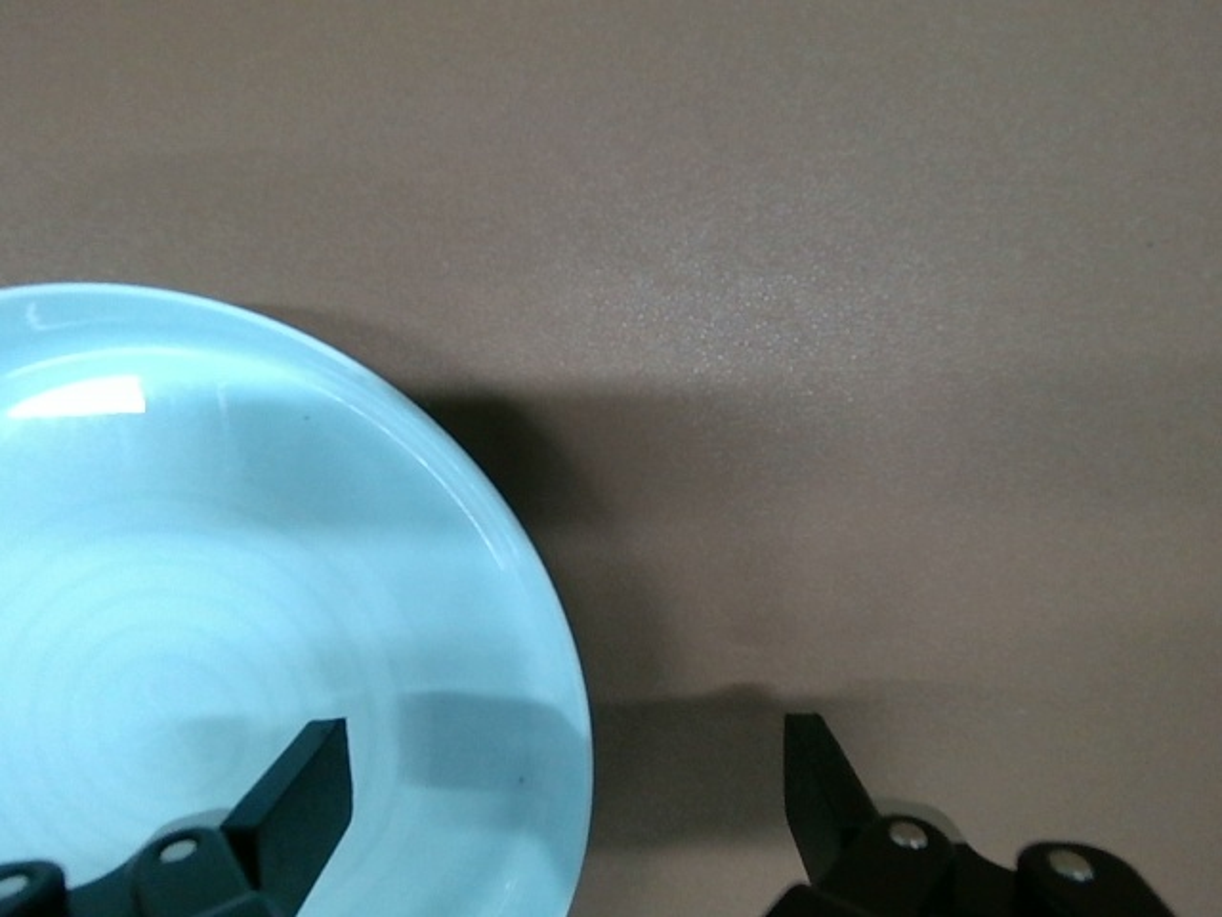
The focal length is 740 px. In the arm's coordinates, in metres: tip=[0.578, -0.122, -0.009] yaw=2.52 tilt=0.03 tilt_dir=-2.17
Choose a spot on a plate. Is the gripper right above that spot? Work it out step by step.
Plate: pixel (252, 549)
Where the gripper would land: (567, 730)
Gap right in the picture ≈ -0.067 m
Gap up in the picture ≈ 0.043 m
Picture right, in the arm's axes = (cos(yaw), sin(yaw)) = (cos(2.52), sin(2.52)) = (-0.813, 0.582)
Picture up, in the arm's axes = (-sin(yaw), cos(yaw)) = (-0.582, -0.813)
Move = gap right × picture right + gap up × picture up = -0.067 × (-0.813, 0.582) + 0.043 × (-0.582, -0.813) = (0.029, -0.074) m
Target = tip + move = (0.578, -0.122) + (0.029, -0.074) = (0.607, -0.196) m
Distance to move = √(0.029² + (-0.074)²) = 0.079 m
Lined up (within 0.02 m)? 0.079 ≥ 0.02, so no
